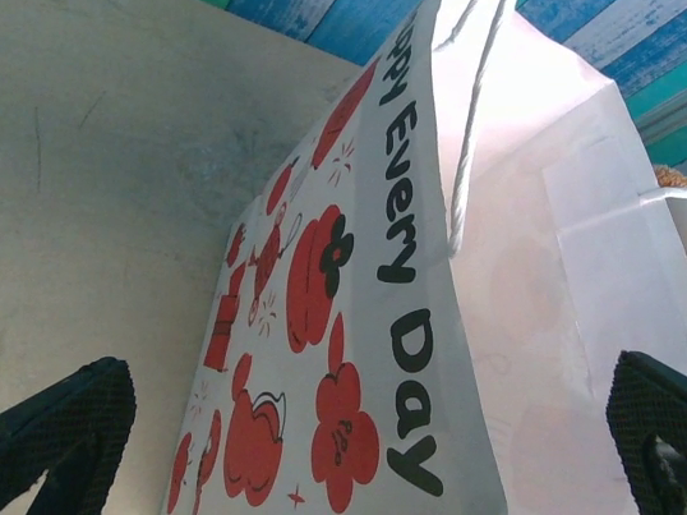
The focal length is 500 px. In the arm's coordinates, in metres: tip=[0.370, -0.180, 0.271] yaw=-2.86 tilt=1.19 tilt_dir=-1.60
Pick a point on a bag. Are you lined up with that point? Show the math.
Bag: pixel (381, 375)
Where the gripper would land, going straight down: (85, 492)
Offset right in the picture ≈ 0.026 m
Offset up in the picture ≈ 0.013 m
Picture right, in the arm's axes = (cos(yaw), sin(yaw)) = (cos(-2.86), sin(-2.86)) = (-0.961, -0.278)
Picture up, in the arm's axes = (-sin(yaw), cos(yaw)) = (0.278, -0.961)
Move = offset right × picture right + offset up × picture up = 0.026 × (-0.961, -0.278) + 0.013 × (0.278, -0.961) = (-0.021, -0.020) m
Goal = tip + move = (0.370, -0.180) + (-0.021, -0.020) = (0.349, -0.200) m
Length of the move = √((-0.021)² + (-0.020)²) = 0.029 m
Lined up (within 0.02 m)? 0.029 ≥ 0.02, so no
